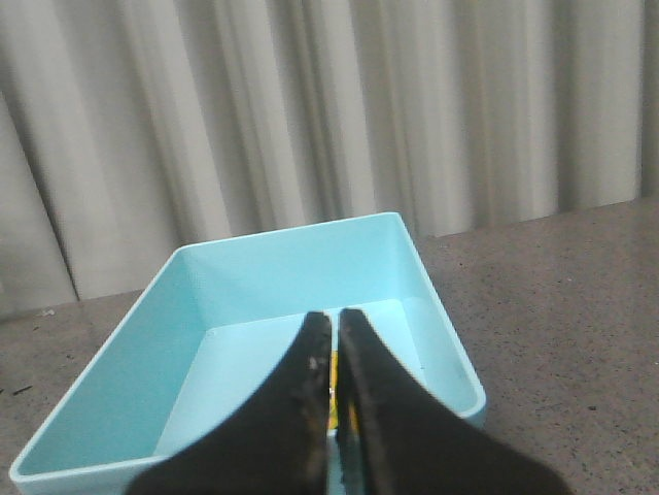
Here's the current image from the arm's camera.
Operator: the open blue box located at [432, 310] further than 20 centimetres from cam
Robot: yes
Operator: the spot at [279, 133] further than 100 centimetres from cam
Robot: no
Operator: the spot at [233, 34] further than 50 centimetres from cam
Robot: yes
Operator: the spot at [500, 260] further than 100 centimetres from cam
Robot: no
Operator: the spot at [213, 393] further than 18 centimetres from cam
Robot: yes
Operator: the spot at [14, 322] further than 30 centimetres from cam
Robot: yes
